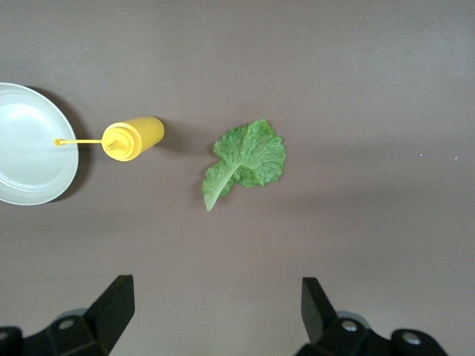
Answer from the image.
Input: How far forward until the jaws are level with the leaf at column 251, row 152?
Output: The leaf at column 251, row 152 is 12.8 inches ahead.
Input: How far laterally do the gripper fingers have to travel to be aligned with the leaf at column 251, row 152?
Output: 1.3 inches to the right to line up with the leaf at column 251, row 152.
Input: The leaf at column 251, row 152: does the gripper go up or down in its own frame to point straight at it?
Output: In the end effector's frame, the vertical direction toward the leaf at column 251, row 152 is up.
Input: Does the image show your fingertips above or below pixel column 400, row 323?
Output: The fingertips appear above pixel column 400, row 323 in the image.
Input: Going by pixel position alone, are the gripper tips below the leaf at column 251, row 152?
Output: Yes.
